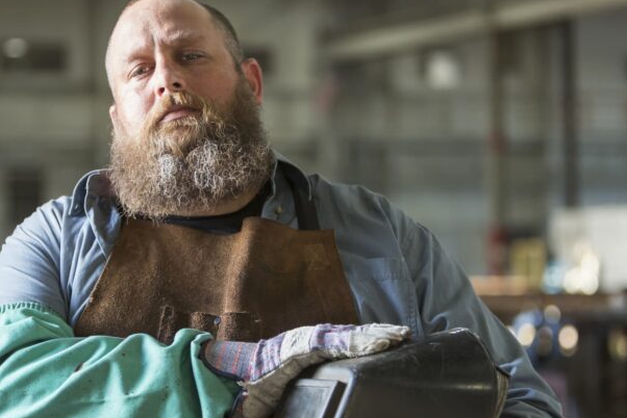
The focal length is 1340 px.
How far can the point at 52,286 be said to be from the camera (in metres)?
1.97

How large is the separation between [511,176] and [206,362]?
2135 cm

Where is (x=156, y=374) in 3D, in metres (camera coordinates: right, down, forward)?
(-0.20, 0.21, 1.70)

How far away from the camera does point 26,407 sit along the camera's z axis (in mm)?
1716

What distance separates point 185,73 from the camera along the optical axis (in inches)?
83.2

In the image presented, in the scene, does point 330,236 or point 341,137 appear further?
point 341,137

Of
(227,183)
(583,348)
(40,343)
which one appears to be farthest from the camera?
(583,348)

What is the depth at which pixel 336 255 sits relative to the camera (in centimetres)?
207

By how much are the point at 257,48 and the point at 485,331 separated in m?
19.9

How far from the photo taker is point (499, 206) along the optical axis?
18.0 meters

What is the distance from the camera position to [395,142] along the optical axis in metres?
22.1

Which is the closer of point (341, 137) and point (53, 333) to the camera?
point (53, 333)

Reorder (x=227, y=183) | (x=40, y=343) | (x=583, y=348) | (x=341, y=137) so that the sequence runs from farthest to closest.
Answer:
(x=341, y=137), (x=583, y=348), (x=227, y=183), (x=40, y=343)

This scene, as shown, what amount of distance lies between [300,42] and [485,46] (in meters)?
3.27

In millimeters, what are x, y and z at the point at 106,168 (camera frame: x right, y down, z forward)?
(-343, -67, 2210)

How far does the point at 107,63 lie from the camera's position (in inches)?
86.1

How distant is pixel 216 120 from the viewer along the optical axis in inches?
83.0

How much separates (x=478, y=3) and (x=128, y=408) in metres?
15.9

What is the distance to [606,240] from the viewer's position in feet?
48.7

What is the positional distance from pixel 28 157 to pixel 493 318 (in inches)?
760

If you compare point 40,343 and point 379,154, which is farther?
point 379,154

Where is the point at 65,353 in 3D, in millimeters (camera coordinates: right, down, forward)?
(-325, 189, 1737)

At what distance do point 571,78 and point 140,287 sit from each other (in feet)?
64.1
